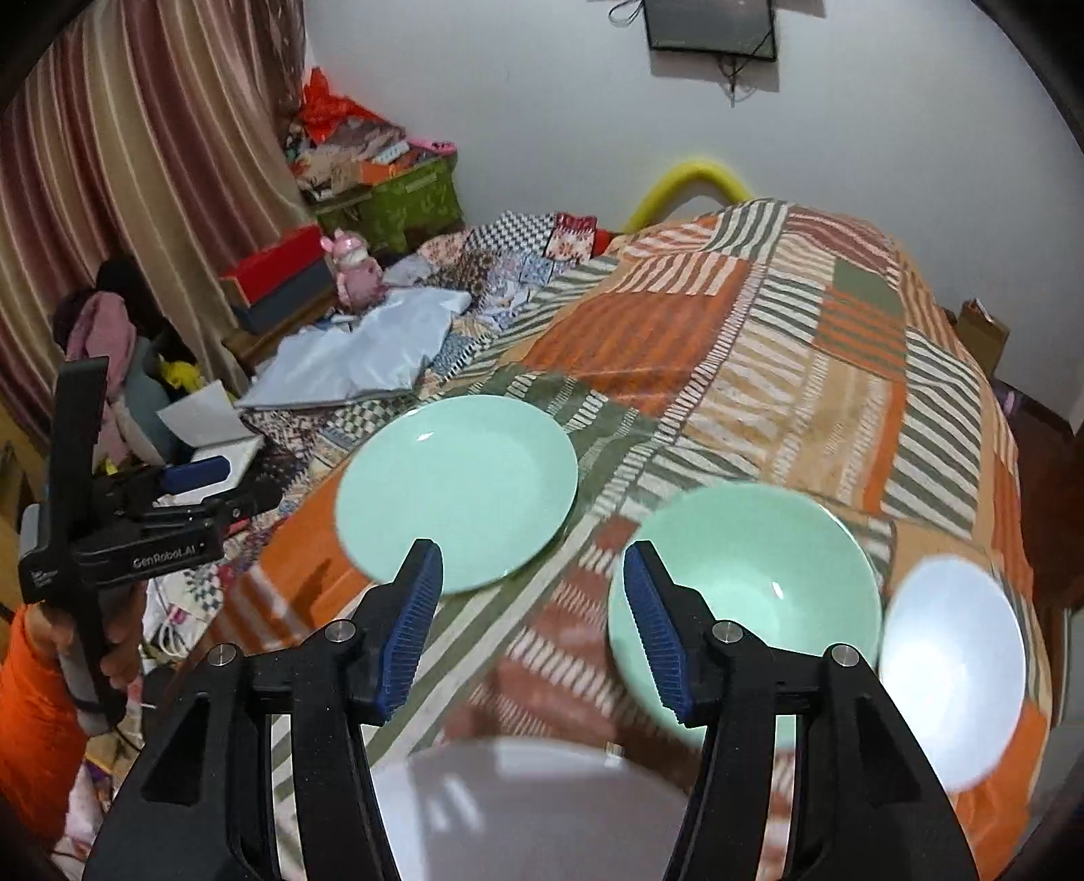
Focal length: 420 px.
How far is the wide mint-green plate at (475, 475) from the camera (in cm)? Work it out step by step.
Real span ≈ 18.4 cm
Edge pixels: (342, 546), (570, 441)
Span in the image = √((570 − 342)² + (546 − 441)²) = 251 px
Depth = focal length × real span / span in the image = 420 × 18.4 / 251 = 30.8 cm
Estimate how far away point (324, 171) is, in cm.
124.1
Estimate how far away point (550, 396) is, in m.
0.373
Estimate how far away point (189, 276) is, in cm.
103.7
